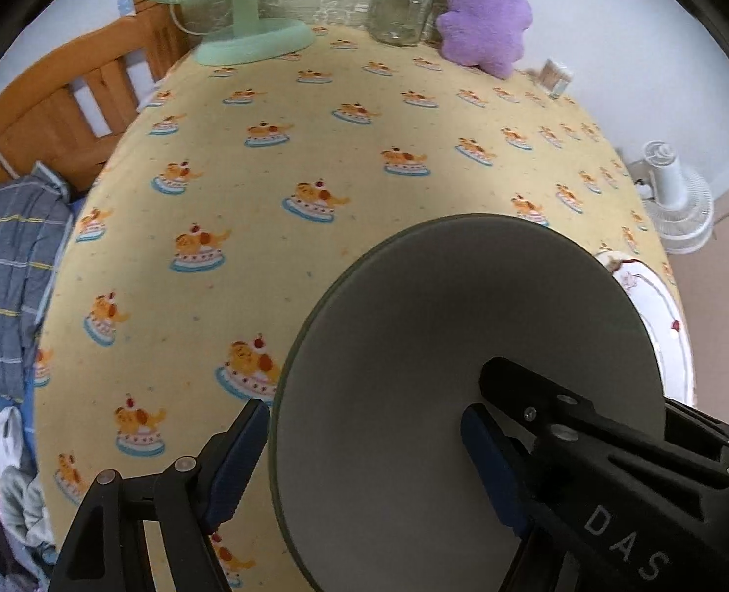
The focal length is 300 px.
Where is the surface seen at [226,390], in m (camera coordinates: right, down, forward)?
(-0.074, 0.050, 0.144)

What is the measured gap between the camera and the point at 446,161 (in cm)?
23.3

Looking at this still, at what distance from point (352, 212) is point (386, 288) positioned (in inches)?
5.14

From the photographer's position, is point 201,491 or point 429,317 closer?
point 201,491

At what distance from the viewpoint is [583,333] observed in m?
0.091

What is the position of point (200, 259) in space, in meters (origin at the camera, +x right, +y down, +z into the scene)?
(-0.102, -0.024, 0.169)

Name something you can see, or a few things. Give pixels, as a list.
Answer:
- white fan (675,202)
- glass jar (400,16)
- white plate (655,295)
- small toothpick holder (554,77)
- purple plush toy (484,25)

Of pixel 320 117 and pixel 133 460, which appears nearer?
pixel 133 460

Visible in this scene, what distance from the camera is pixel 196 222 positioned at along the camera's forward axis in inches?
6.99

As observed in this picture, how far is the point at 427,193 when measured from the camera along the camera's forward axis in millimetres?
215

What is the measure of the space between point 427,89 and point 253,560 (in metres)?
0.441

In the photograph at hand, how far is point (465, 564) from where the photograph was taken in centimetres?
7.2

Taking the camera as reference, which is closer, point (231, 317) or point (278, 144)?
point (231, 317)

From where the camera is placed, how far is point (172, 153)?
19.8cm

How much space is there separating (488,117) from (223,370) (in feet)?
1.166

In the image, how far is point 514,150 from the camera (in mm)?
265

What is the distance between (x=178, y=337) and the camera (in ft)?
0.489

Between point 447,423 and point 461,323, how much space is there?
38mm
